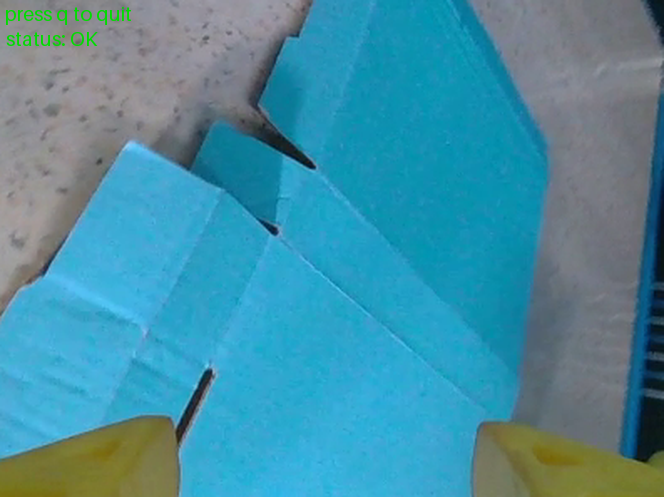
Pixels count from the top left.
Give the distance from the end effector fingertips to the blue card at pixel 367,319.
Estimated at 14.9 cm.
